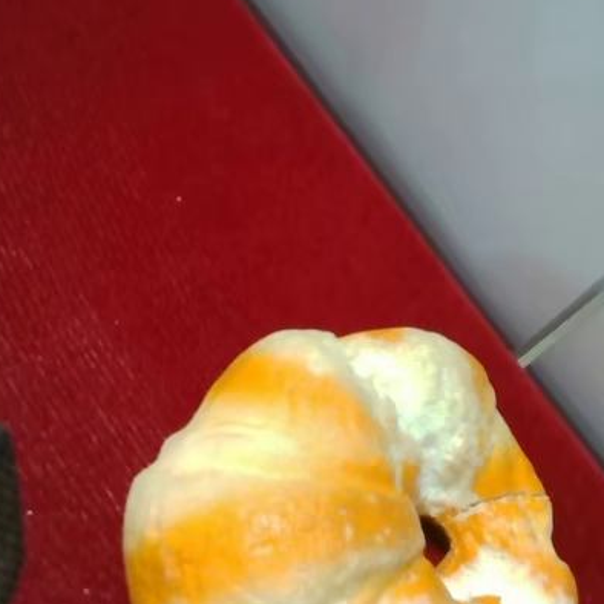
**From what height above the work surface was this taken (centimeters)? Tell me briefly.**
The camera is at 22.9 cm.

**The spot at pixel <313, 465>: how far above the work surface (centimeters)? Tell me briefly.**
Its height is 4.7 cm.

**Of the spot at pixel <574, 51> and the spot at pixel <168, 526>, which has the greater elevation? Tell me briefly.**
The spot at pixel <574, 51> is higher.

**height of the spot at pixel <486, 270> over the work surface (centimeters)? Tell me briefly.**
Its height is 0.0 cm.

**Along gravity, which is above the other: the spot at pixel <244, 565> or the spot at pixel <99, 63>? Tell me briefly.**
It's the spot at pixel <244, 565>.

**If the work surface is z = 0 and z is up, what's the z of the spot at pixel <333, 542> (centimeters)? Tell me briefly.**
Its height is 4.9 cm.

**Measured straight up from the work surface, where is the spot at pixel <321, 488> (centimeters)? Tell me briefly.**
Its height is 4.8 cm.

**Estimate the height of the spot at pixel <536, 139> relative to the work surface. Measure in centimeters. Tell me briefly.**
Its height is 4.8 cm.

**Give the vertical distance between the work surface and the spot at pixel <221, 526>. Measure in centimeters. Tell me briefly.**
It's 4.4 cm up.

